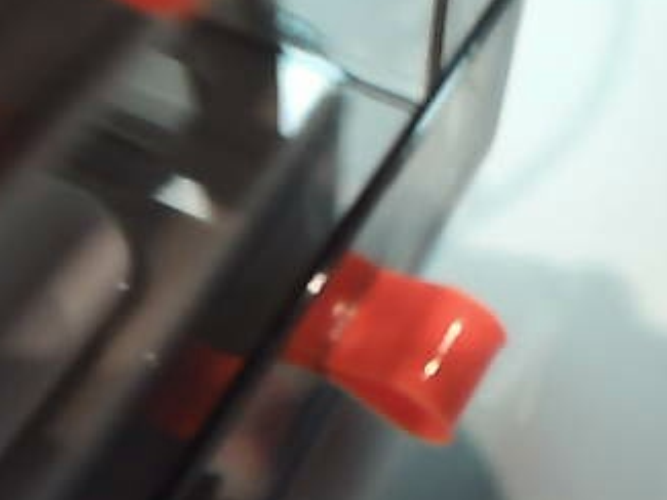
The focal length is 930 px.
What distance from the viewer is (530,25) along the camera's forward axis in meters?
0.253

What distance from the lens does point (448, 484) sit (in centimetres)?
17.9

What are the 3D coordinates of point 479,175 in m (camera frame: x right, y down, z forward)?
(0.035, -0.018, 0.223)

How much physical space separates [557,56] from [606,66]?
1.3cm

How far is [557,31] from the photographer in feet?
0.823

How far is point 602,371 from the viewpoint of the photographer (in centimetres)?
19.2

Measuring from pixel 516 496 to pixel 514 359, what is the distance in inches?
1.13

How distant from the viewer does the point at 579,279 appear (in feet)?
0.673

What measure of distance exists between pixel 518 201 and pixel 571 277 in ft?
0.076

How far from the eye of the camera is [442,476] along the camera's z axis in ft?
0.592

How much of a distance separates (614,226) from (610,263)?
0.034ft

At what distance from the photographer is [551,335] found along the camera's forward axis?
0.197 metres

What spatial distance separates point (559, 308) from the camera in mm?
201

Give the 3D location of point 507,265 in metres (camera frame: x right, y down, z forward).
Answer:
(0.039, 0.003, 0.208)

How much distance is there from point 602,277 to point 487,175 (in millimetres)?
37

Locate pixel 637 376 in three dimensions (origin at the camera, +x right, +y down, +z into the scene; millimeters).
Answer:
(62, 26, 191)

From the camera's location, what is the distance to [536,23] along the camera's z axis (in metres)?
0.253
